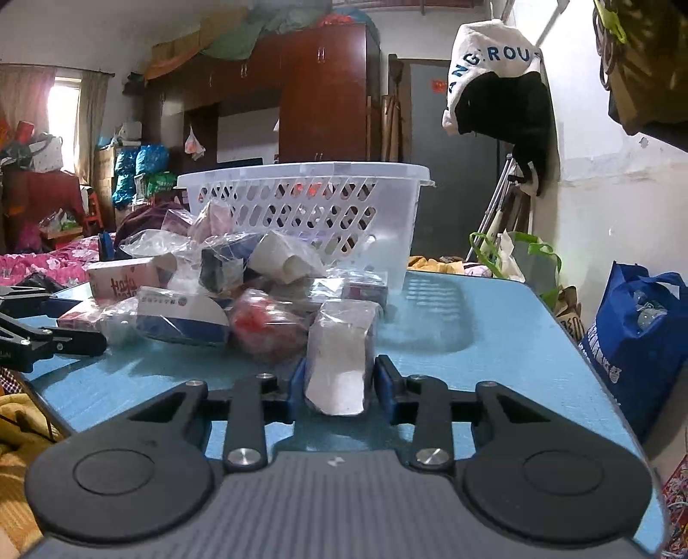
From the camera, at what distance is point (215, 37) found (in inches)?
94.39

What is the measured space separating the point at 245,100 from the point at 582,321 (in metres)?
3.161

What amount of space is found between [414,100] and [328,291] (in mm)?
2832

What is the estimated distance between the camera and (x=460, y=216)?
2614mm

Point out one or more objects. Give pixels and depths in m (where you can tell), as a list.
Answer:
- blue bag (636,339)
- wall (589,147): 0.724 m
- basket (305,206): 0.297 m

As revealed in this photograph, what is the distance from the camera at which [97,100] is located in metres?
2.510

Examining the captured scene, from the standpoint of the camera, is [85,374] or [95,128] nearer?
[85,374]

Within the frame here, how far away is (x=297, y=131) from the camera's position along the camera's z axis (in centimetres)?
250.4

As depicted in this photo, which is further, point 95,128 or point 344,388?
point 95,128

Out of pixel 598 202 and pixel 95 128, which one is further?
pixel 95 128

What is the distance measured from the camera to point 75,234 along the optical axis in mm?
2175

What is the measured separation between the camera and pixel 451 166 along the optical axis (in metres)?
2.519

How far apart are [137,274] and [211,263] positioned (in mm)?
111

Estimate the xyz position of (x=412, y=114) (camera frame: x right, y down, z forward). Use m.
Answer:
(0.630, -1.508, 2.470)

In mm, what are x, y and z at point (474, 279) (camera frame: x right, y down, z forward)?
(171, -9, 387)

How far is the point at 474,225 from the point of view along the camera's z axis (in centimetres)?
259.8

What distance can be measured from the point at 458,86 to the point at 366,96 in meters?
1.402

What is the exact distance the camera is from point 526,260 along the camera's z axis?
2.438 ft
